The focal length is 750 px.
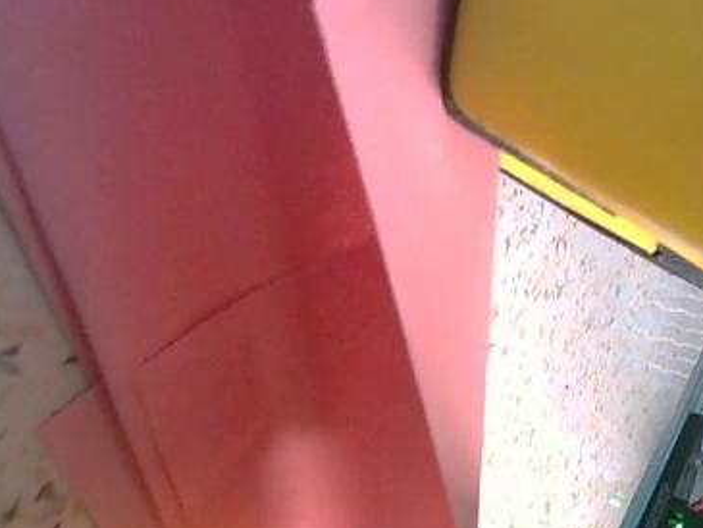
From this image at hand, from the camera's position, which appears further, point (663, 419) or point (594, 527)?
point (663, 419)

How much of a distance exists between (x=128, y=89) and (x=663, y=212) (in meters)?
0.05

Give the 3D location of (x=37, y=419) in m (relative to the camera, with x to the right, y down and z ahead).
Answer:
(-0.031, 0.016, 0.077)

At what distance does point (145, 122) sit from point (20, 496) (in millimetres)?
40

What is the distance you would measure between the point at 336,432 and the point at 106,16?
2.34 inches

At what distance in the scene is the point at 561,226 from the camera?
0.19m

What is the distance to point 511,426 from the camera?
7.56 inches

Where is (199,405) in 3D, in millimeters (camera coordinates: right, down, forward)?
(-18, 17, 92)

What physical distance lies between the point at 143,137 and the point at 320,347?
3.5 cm

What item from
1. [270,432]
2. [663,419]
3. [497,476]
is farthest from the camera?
[663,419]

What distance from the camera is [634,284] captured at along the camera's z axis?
0.27 meters

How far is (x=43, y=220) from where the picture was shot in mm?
73

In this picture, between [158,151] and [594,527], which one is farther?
[594,527]

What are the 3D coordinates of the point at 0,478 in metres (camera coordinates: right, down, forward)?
(-0.034, 0.021, 0.075)

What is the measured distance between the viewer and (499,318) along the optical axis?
0.17 metres

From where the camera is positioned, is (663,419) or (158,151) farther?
(663,419)

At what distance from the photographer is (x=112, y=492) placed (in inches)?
3.40

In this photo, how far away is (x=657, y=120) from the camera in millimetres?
59

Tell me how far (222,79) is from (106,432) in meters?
0.04

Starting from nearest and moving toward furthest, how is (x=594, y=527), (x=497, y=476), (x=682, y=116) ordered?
(x=682, y=116) → (x=497, y=476) → (x=594, y=527)

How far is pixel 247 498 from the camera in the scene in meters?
0.10

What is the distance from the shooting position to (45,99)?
0.232ft

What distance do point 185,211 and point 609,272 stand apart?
0.19 metres
